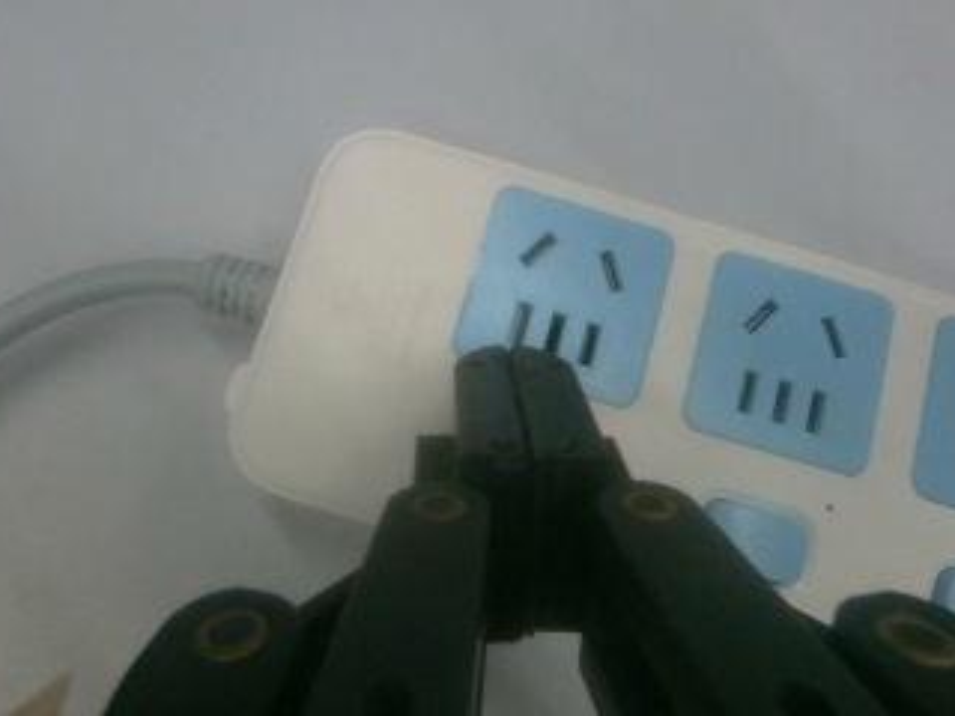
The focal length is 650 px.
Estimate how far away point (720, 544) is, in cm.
6.5
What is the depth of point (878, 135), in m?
0.159
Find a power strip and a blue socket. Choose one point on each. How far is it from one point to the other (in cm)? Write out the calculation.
Power strip: pixel (774, 344), depth ≈ 11.7 cm
Blue socket: pixel (565, 293), depth ≈ 11.8 cm
Offset in the image plane ≈ 3.9 cm
Depth offset = 11.8 - 11.7 = 0.1 cm
Straight-line distance = √(offset in the image plane² + depth offset²) = √(3.9² + 0.1²) = 3.9 cm
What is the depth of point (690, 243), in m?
0.120
